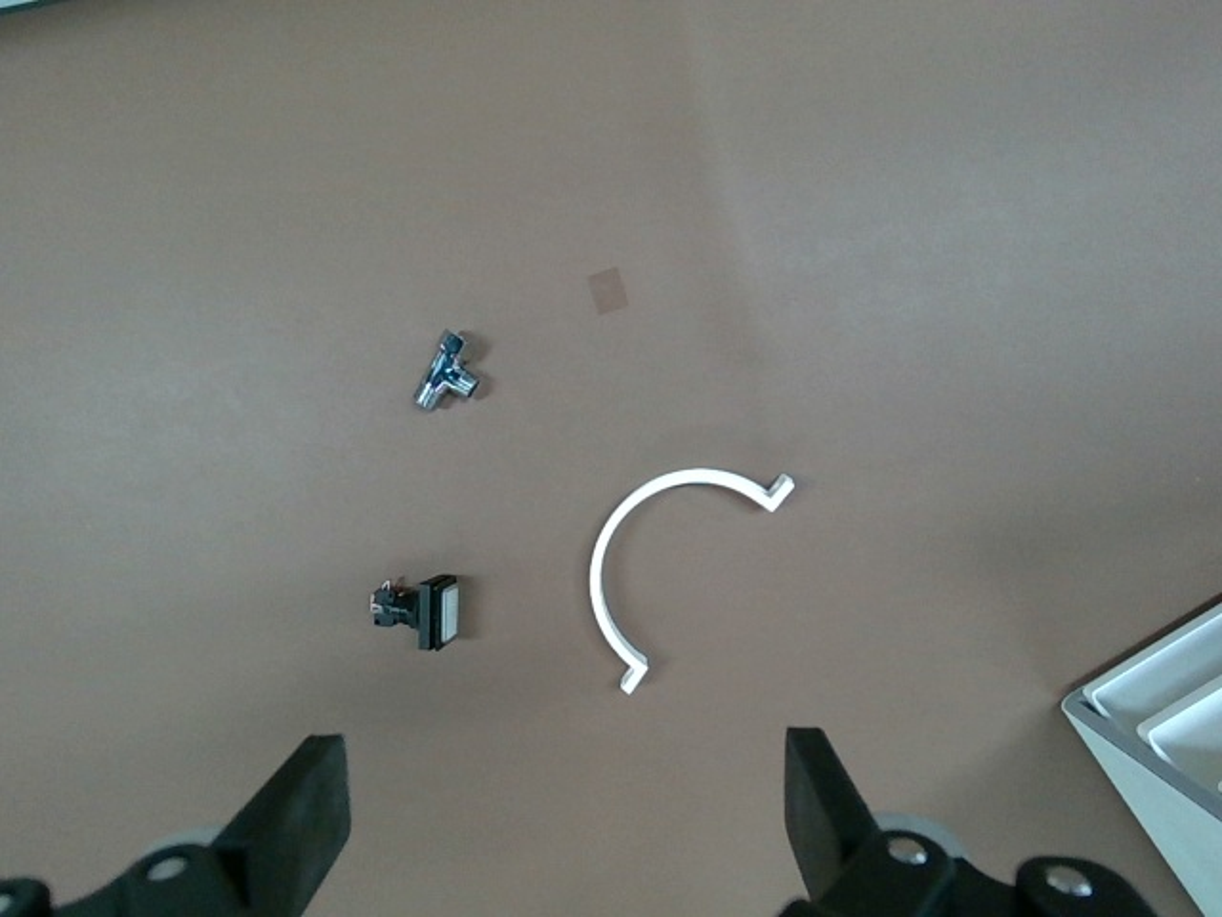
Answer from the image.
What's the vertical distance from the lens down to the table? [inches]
Around 21.8 inches

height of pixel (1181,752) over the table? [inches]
Around 3.4 inches

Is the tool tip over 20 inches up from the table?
Nope

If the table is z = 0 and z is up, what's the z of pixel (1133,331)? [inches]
Around 0.0 inches

